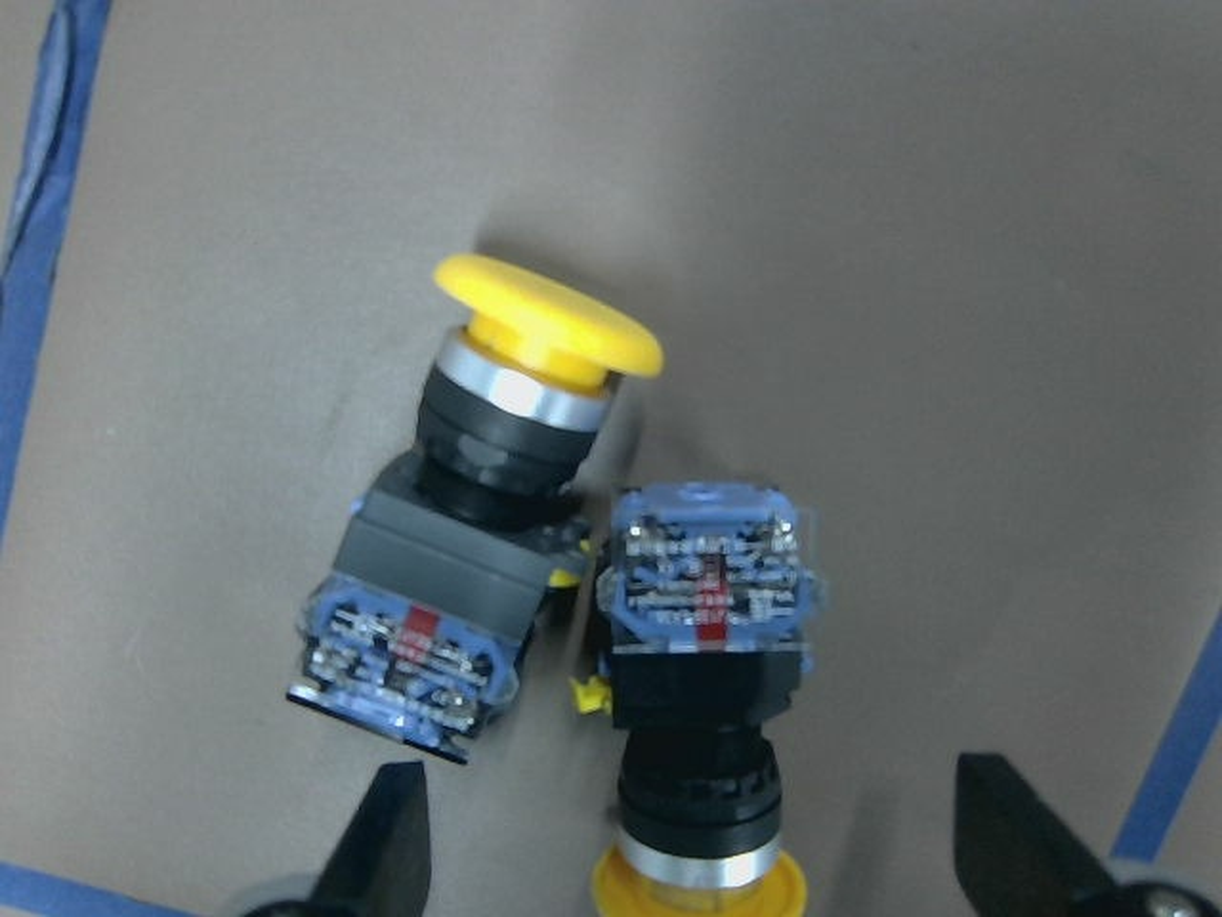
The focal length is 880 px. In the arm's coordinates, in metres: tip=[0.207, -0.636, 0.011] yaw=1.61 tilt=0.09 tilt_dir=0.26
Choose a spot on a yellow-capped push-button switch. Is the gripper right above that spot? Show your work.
Yellow-capped push-button switch: pixel (531, 323)
Spot straight below the gripper: (684, 778)
Offset right in the picture ≈ -0.025 m
Offset up in the picture ≈ 0.082 m
Picture right, in the arm's axes = (cos(yaw), sin(yaw)) = (cos(1.61), sin(1.61)) = (-0.039, 0.999)
Picture up, in the arm's axes = (-sin(yaw), cos(yaw)) = (-0.999, -0.039)
Move = offset right × picture right + offset up × picture up = -0.025 × (-0.039, 0.999) + 0.082 × (-0.999, -0.039) = (-0.081, -0.028) m
Goal = tip + move = (0.207, -0.636) + (-0.081, -0.028) = (0.126, -0.664) m
Distance to move = √((-0.081)² + (-0.028)²) = 0.086 m
Lined up (within 0.02 m)? 0.086 ≥ 0.02, so no
